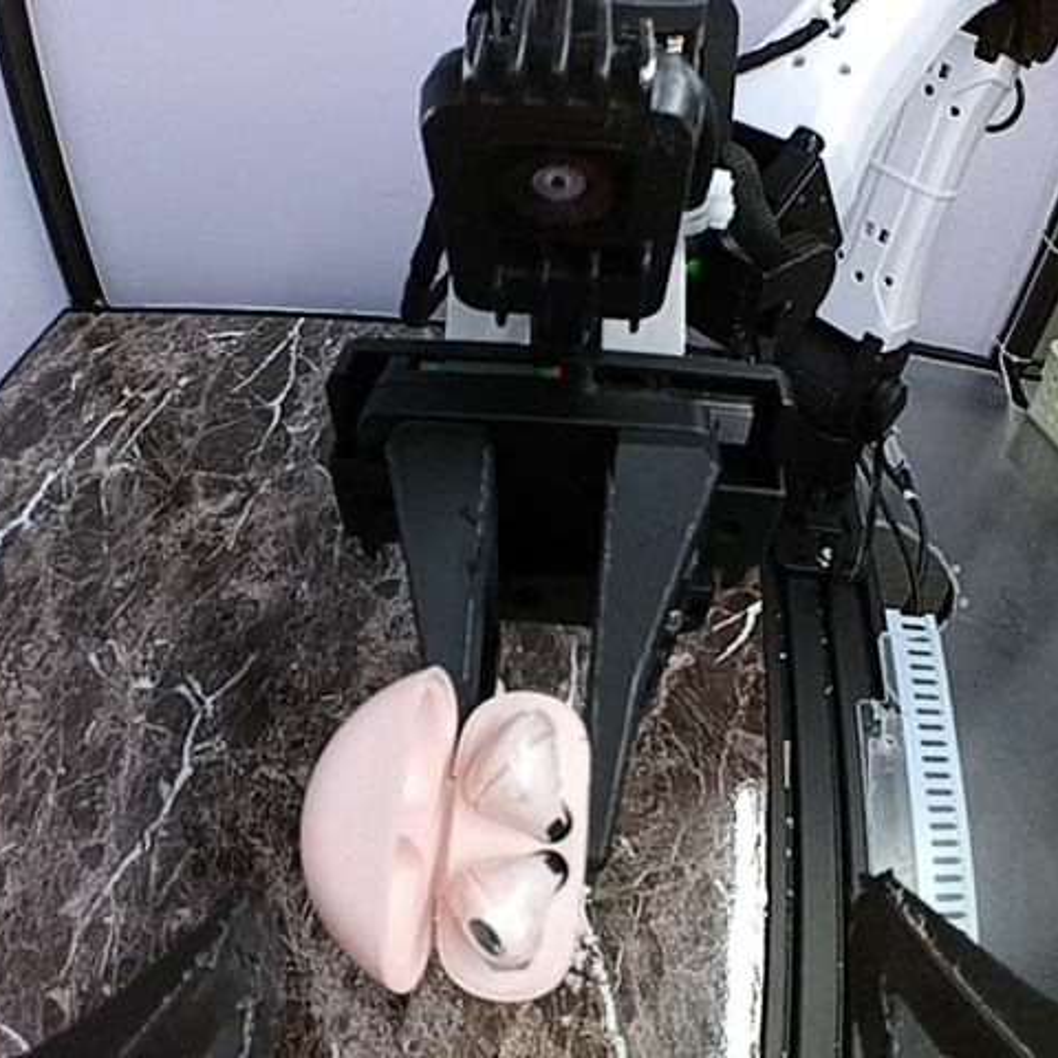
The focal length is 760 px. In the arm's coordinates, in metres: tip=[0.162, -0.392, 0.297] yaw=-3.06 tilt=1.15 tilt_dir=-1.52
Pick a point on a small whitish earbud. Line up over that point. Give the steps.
Small whitish earbud: at (497, 898)
Spot straight below the gripper: (566, 939)
Gap right in the picture ≈ -0.010 m
Gap up in the picture ≈ 0.004 m
Picture right, in the arm's axes = (cos(yaw), sin(yaw)) = (cos(-3.06), sin(-3.06)) = (-0.997, -0.082)
Picture up, in the arm's axes = (-sin(yaw), cos(yaw)) = (0.082, -0.997)
Move = gap right × picture right + gap up × picture up = -0.010 × (-0.997, -0.082) + 0.004 × (0.082, -0.997) = (0.010, -0.003) m
Goal = tip + move = (0.162, -0.392) + (0.010, -0.003) = (0.172, -0.395) m
Distance to move = √(0.010² + (-0.003)²) = 0.010 m
Already lined up (within 0.02 m)? 0.010 < 0.02, so yes
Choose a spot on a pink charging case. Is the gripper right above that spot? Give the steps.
Pink charging case: at (389, 827)
Spot straight below the gripper: (566, 939)
Gap right in the picture ≈ -0.024 m
Gap up in the picture ≈ 0.011 m
Picture right, in the arm's axes = (cos(yaw), sin(yaw)) = (cos(-3.06), sin(-3.06)) = (-0.997, -0.082)
Picture up, in the arm's axes = (-sin(yaw), cos(yaw)) = (0.082, -0.997)
Move = gap right × picture right + gap up × picture up = -0.024 × (-0.997, -0.082) + 0.011 × (0.082, -0.997) = (0.025, -0.009) m
Goal = tip + move = (0.162, -0.392) + (0.025, -0.009) = (0.187, -0.401) m
Distance to move = √(0.025² + (-0.009)²) = 0.027 m
Lined up (within 0.02 m)? 0.027 ≥ 0.02, so no
